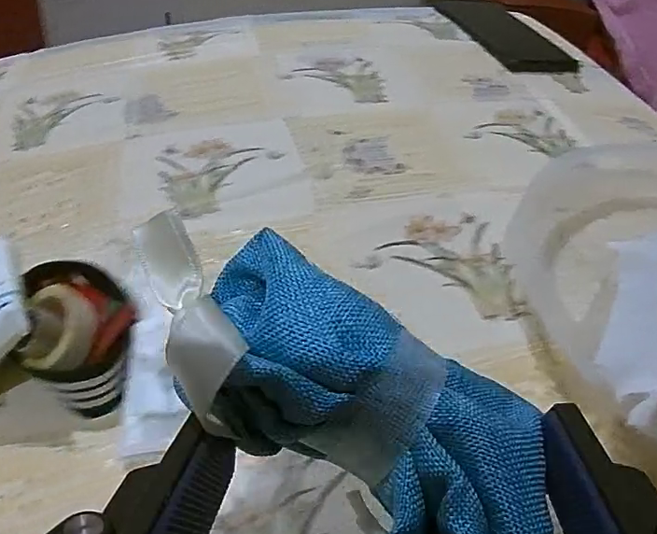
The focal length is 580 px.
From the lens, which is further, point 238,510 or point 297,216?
point 297,216

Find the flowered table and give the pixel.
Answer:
(239,129)

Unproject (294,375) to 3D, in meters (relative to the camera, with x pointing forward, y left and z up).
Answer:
(0.103, 0.006, -0.020)

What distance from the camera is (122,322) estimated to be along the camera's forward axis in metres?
0.23

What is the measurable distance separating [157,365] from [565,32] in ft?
4.71

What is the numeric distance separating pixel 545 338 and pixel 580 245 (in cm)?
7.6

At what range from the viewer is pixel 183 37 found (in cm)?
47.4

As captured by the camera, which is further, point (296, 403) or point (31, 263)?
point (31, 263)

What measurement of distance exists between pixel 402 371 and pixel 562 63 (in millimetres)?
455

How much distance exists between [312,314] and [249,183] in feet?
0.76

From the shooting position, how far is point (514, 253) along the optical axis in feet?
0.97

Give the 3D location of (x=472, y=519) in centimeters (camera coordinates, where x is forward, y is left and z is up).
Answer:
(9.6, -2.6, -4.6)

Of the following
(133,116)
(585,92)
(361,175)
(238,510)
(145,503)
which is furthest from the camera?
(585,92)

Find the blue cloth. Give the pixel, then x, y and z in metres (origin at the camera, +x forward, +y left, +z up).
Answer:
(379, 400), at (0.105, -0.009, -0.025)

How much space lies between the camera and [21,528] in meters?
0.18

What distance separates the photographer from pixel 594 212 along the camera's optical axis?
0.32 meters

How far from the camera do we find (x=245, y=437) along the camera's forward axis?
108mm

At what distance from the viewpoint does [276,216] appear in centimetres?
30.9

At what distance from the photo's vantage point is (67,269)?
0.24m
